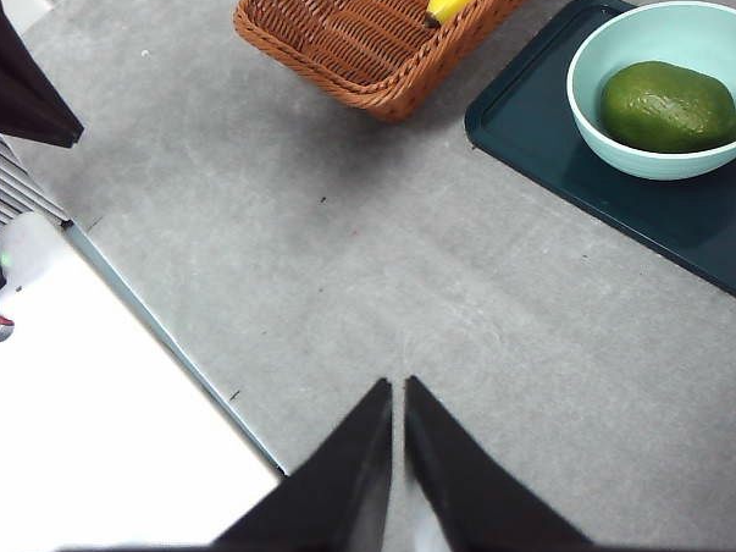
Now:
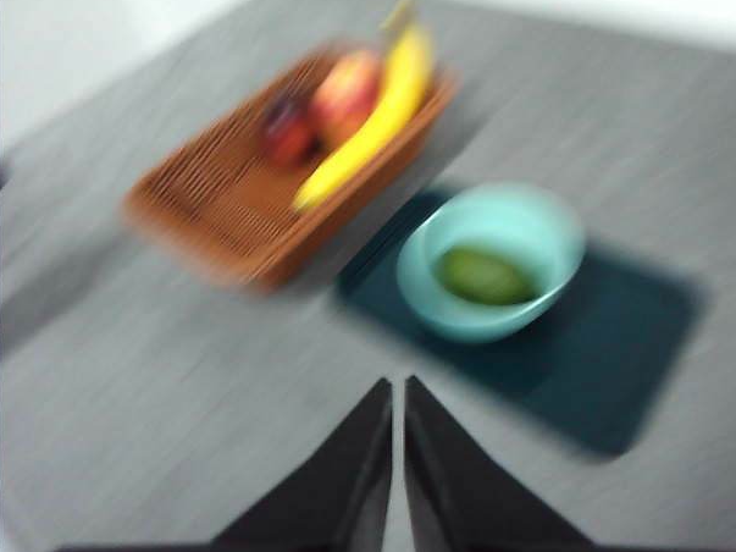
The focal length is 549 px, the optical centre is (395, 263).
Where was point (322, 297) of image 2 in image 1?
[457, 128]
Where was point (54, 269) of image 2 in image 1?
[173, 94]
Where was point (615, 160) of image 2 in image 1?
out of view
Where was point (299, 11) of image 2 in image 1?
out of view
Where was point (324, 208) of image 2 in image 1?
[463, 15]
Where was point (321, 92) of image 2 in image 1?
out of view
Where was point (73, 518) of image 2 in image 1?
[217, 340]
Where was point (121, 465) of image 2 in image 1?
[257, 294]
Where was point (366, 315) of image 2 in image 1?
[507, 149]
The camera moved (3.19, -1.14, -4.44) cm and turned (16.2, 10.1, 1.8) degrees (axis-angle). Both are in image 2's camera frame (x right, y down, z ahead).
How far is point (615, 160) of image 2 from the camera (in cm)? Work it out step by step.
In image 1: out of view, so can't triangulate
Depth by eye ≈ 54.3 cm
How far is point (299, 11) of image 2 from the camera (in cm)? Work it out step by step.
In image 1: out of view, so can't triangulate
Depth by eye ≈ 85.3 cm
